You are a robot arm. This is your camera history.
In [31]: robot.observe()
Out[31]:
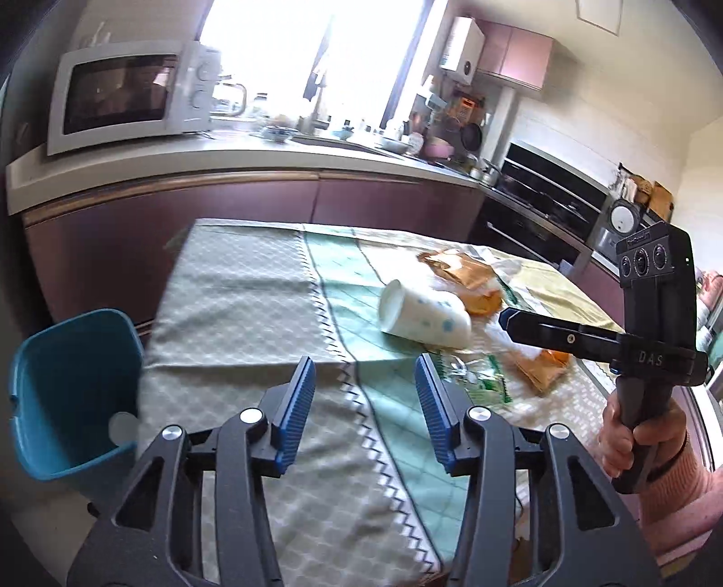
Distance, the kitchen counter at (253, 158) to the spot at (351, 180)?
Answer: 0.346 metres.
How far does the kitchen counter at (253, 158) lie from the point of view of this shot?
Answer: 0.509 metres.
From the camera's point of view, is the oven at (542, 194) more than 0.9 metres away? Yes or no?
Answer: Yes.
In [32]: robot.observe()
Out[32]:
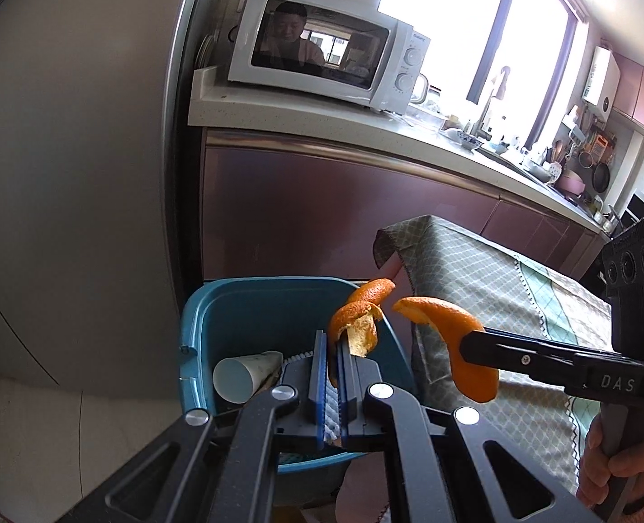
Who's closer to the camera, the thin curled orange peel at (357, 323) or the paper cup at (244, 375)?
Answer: The thin curled orange peel.
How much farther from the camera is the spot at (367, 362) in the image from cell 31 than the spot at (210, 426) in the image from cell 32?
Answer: 0.162 metres.
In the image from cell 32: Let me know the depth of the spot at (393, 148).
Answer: 0.472 metres.
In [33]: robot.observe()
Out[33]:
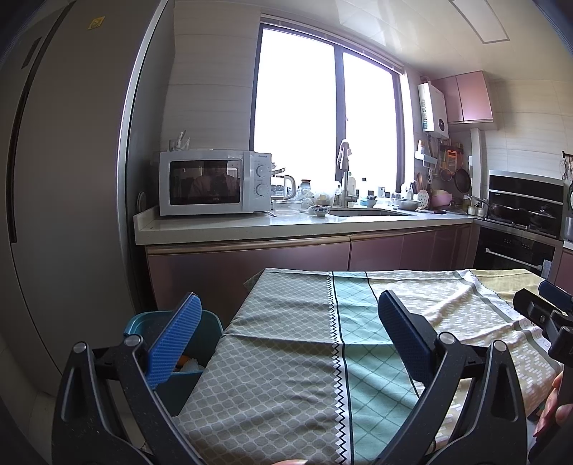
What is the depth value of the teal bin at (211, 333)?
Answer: 0.414 metres.
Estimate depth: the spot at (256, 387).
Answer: 0.199 metres.
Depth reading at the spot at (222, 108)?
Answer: 1.074 metres.
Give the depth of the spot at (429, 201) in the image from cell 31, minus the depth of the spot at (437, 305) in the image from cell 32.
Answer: 1.137 metres.
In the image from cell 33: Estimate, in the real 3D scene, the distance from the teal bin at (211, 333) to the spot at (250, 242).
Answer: 0.331 metres.
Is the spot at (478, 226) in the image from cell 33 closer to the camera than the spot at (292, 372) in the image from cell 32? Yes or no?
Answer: No.
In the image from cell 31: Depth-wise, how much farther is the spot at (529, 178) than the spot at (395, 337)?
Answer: 1.517 metres.
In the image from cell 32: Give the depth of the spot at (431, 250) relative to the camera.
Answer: 0.342 metres.
